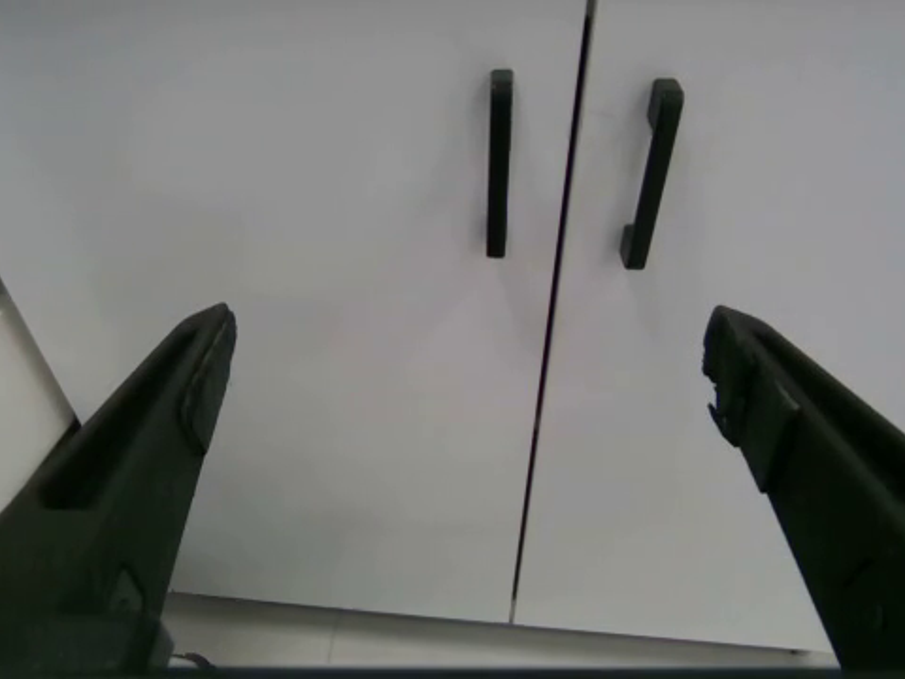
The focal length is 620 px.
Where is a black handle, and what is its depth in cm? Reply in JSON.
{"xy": [666, 104], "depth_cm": 32.5}
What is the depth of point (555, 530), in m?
0.606
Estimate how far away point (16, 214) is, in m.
0.408
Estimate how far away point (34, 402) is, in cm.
51.5
